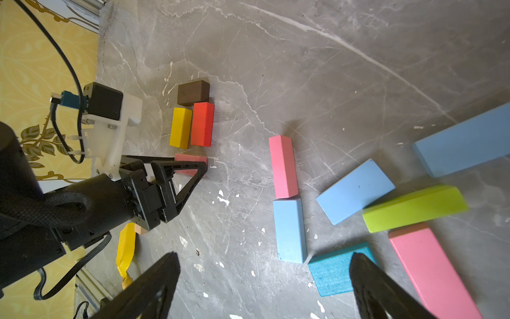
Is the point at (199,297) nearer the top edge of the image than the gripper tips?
No.

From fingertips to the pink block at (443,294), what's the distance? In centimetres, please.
The fingertips are 14.2 centimetres from the pink block at (443,294).

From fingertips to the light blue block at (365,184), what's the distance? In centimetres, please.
The fingertips are 11.4 centimetres from the light blue block at (365,184).

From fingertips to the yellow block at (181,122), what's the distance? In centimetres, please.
The fingertips are 25.4 centimetres from the yellow block at (181,122).

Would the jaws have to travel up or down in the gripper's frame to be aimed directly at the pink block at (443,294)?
To aim directly at the pink block at (443,294), the end effector must shift, in its own frame, down.

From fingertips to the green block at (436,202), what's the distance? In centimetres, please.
The fingertips are 12.5 centimetres from the green block at (436,202).

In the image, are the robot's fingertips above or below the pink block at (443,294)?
In the image, the robot's fingertips are above the pink block at (443,294).

